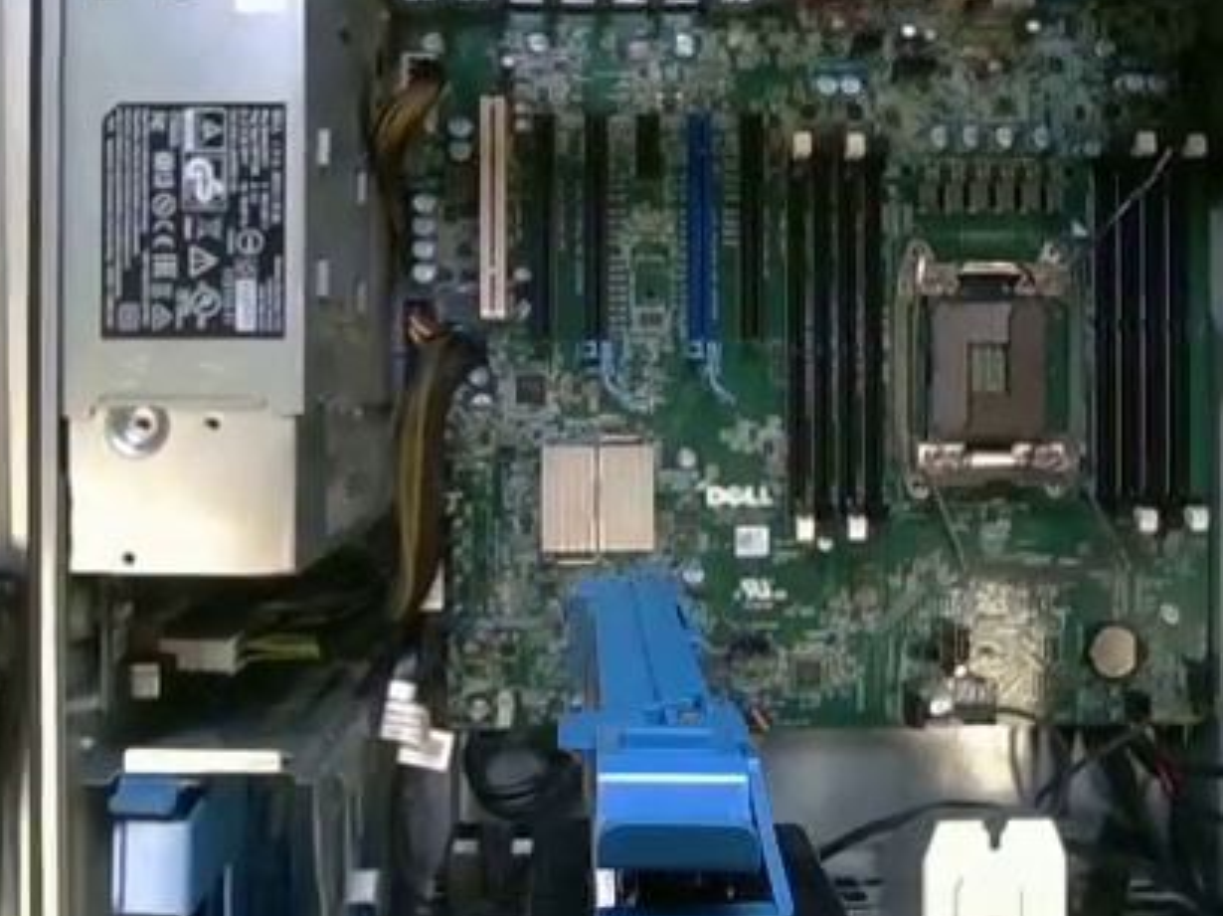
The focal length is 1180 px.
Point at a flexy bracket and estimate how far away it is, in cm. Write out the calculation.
Position in the image: (672, 783)
Endpoints: (591, 850), (772, 832)
Size in pixels = √((772 − 591)² + (850 − 832)²) = 182 px
Physical size ≈ 1.7 cm
Depth = focal length × physical size ÷ size in pixels = 1180 × 1.7 ÷ 182 = 11.0 cm
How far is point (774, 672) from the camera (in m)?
0.470
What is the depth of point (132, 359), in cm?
32.0
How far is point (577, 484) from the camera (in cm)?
45.8
